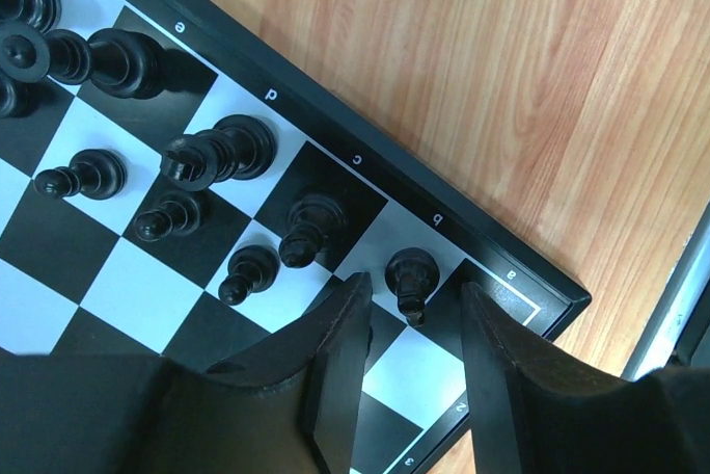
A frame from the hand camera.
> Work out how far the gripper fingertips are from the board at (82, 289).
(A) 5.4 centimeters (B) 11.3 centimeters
B
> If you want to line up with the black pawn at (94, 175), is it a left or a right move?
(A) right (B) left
B
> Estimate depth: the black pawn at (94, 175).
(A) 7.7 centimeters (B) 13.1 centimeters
B
